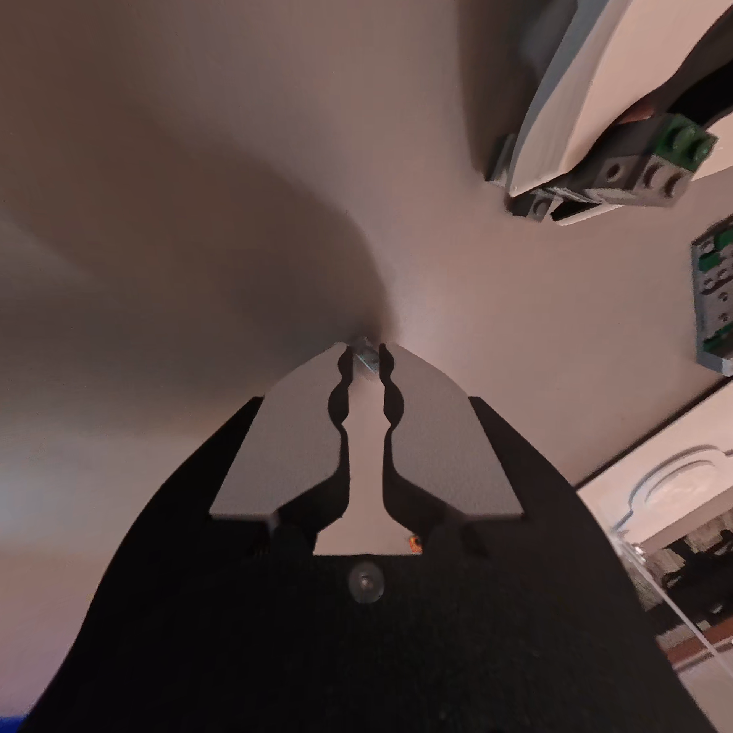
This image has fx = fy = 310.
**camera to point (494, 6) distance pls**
9.9cm

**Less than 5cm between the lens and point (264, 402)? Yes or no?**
No

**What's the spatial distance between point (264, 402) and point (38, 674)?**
33.7cm

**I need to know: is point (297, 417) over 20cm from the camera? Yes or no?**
No

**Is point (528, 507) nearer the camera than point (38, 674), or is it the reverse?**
Point (528, 507)

